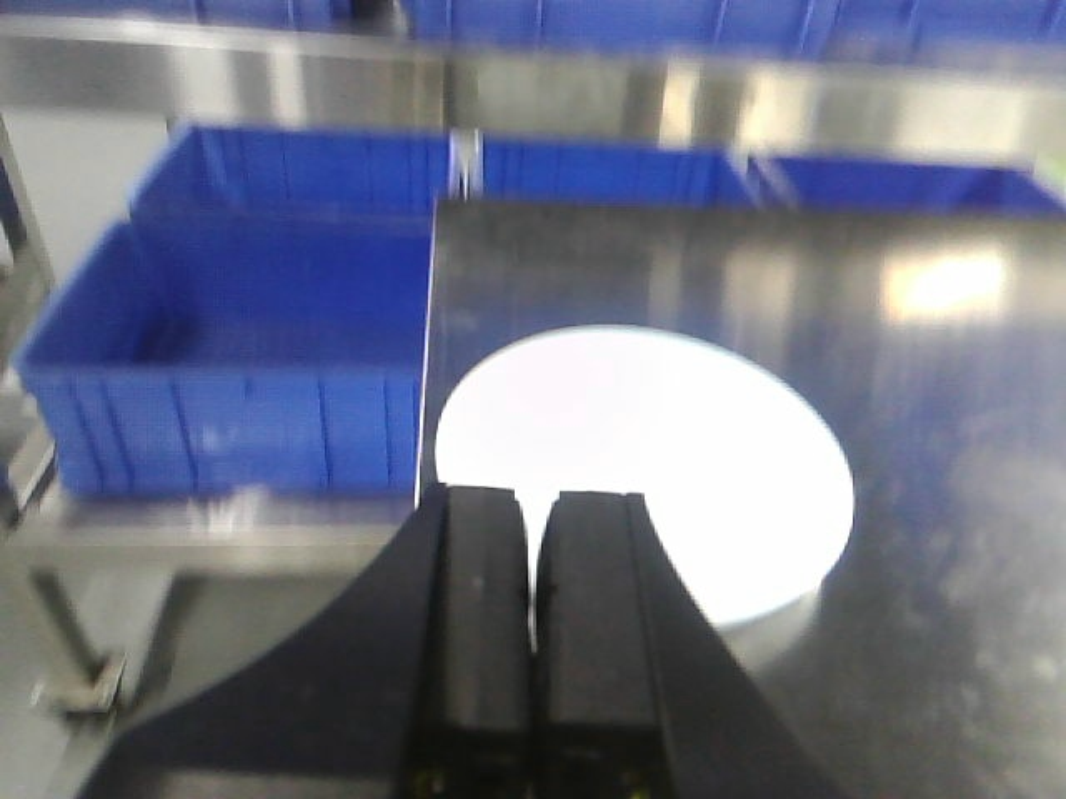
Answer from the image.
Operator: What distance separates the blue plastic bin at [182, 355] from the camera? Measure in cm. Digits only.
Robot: 113.5
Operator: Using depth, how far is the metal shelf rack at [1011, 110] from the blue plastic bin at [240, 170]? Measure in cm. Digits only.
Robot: 115.4
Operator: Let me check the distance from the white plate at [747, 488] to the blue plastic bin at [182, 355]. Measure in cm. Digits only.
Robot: 93.9
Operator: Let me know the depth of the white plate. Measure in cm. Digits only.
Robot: 38.8
